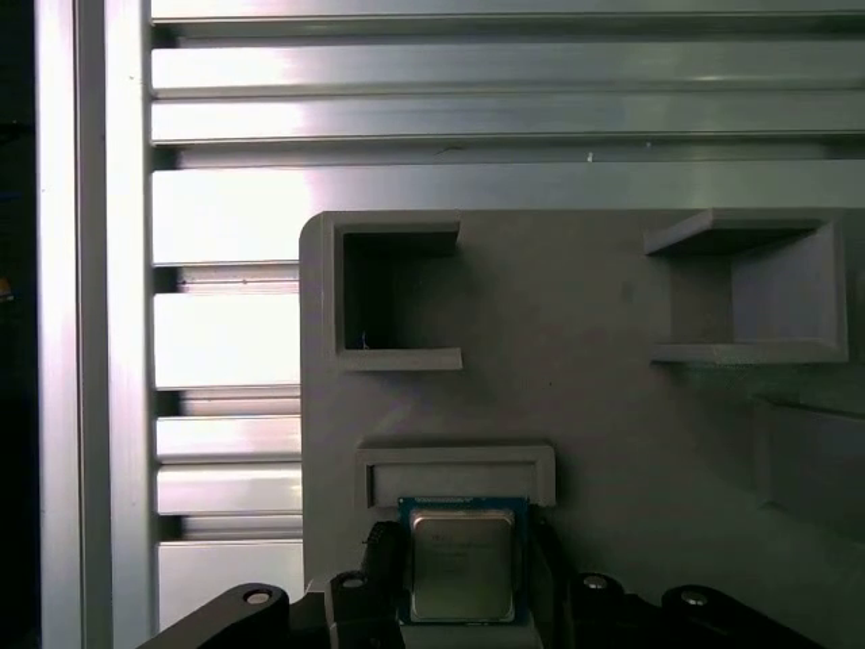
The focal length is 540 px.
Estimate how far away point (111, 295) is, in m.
0.17
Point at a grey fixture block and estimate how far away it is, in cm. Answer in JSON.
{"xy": [758, 283], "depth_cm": 15.2}
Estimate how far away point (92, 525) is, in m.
0.17
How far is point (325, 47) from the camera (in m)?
0.17
